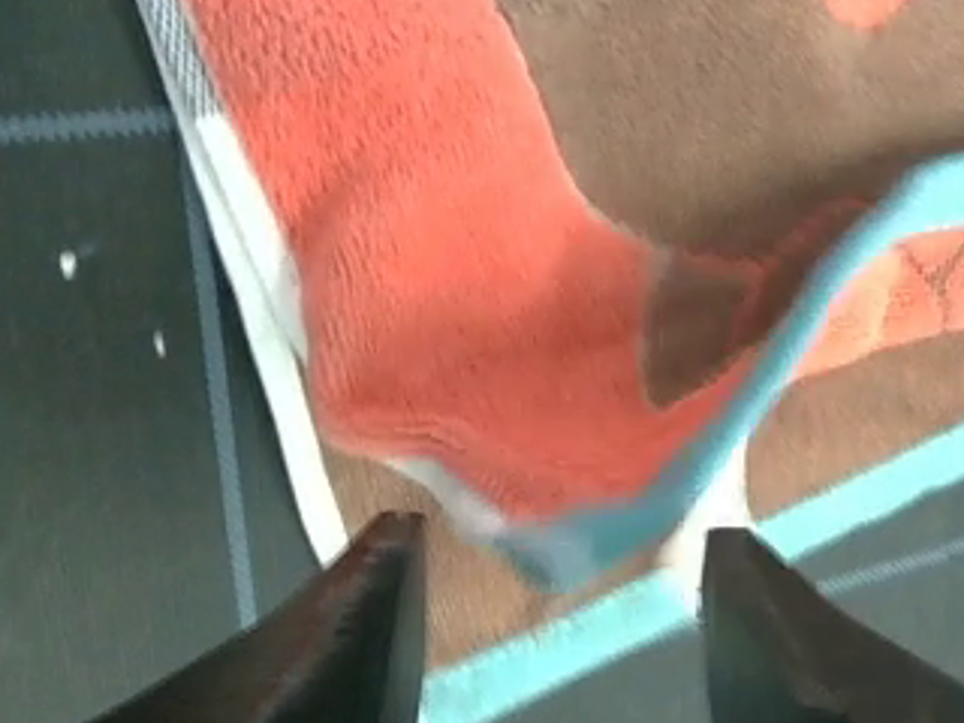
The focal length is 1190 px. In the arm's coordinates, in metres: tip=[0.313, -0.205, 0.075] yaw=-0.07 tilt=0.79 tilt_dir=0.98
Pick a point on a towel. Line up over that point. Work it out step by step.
Towel: at (691, 70)
Spot straight below the gripper: (420, 455)
Error right in the image ≈ 0.051 m
Error up in the image ≈ 0.063 m
Image right, in the arm's axes = (cos(yaw), sin(yaw)) = (cos(-0.07), sin(-0.07)) = (0.998, -0.070)
Image up, in the arm's axes = (-sin(yaw), cos(yaw)) = (0.070, 0.998)
Move = error right * image right + error up * image up = 0.051 * (0.998, -0.070) + 0.063 * (0.070, 0.998) = (0.055, 0.059) m
New position = tip + move = (0.313, -0.205) + (0.055, 0.059) = (0.368, -0.146) m
Distance to move = sqrt(0.055^2 + 0.059^2) = 0.081 m
Already lined up (within 0.02 m)? 0.081 >= 0.02, so no
